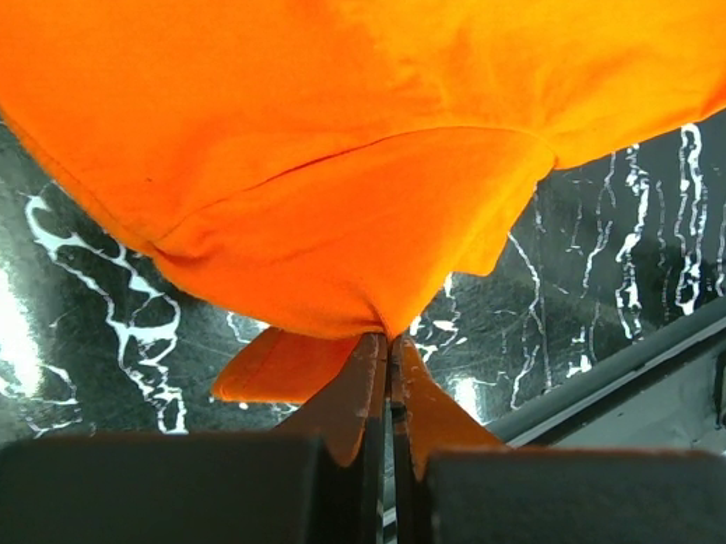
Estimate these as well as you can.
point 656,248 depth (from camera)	35.2cm
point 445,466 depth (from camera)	3.7cm
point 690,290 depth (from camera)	38.2cm
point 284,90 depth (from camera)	21.4cm
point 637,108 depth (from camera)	29.2cm
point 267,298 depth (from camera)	18.3cm
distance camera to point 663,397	40.1cm
